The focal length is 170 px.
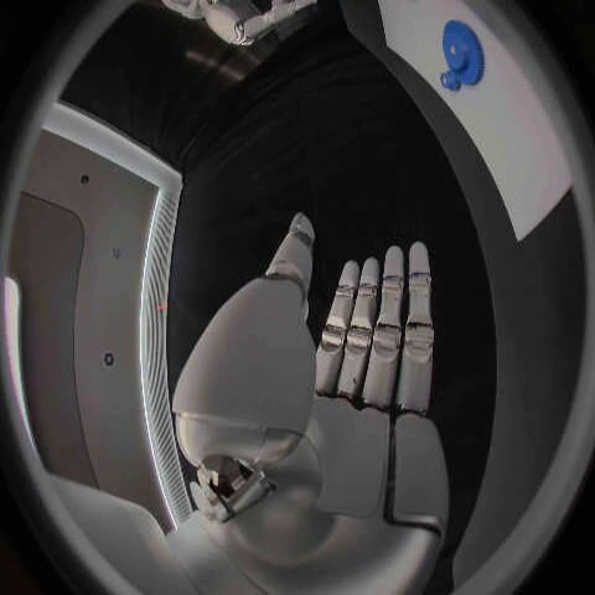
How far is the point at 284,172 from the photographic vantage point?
72.1 cm

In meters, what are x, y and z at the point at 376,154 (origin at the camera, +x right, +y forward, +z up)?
(0.303, 0.533, 0.455)

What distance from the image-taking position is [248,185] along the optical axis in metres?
0.820

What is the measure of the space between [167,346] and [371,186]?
1575mm

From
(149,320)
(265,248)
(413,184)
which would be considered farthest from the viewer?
(149,320)

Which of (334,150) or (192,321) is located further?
(192,321)

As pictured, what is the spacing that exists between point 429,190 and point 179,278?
149.9 cm

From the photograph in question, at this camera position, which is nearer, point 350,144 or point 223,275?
point 350,144

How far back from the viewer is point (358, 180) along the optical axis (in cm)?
56.0

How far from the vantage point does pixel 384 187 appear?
507 millimetres

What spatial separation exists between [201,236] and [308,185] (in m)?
0.754

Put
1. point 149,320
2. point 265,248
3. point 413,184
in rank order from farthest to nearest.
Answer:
point 149,320 > point 265,248 > point 413,184

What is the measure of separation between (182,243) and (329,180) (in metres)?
1.125

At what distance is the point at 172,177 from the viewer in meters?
1.155

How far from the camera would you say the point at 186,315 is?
3.181 feet

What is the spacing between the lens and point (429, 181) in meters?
0.425

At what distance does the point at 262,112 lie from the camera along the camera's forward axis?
2.814ft

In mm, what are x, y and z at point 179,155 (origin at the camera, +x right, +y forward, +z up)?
(-1081, 1062, 1016)

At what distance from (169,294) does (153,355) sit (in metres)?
0.417

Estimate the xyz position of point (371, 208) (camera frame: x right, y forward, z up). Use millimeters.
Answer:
(250, 525, 248)

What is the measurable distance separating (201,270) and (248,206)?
0.441 meters

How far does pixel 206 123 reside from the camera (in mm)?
922

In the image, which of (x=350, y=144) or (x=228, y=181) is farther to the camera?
(x=228, y=181)
